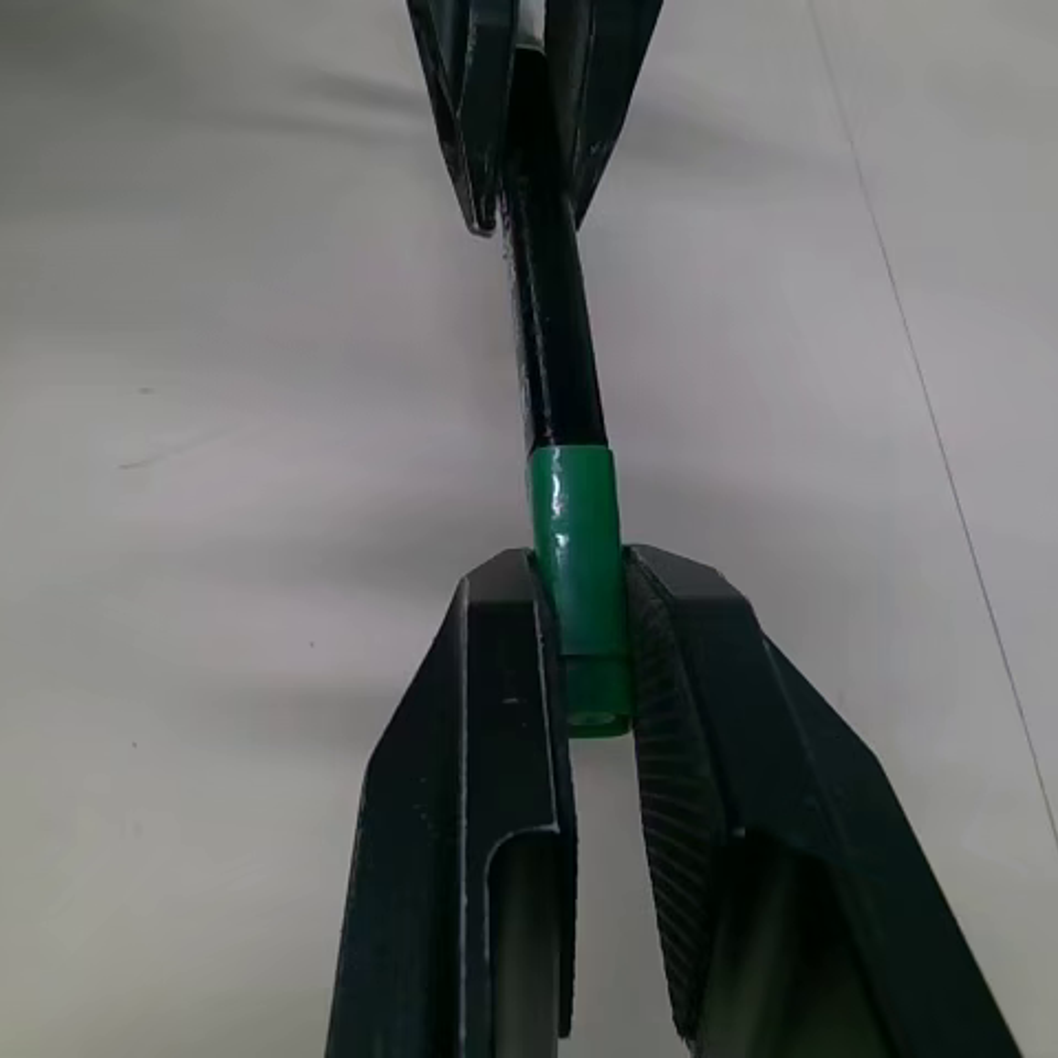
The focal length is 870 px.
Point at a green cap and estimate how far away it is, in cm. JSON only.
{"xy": [576, 578], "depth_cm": 9.5}
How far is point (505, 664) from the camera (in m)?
0.071
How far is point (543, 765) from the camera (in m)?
0.063
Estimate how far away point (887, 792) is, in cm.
6.3
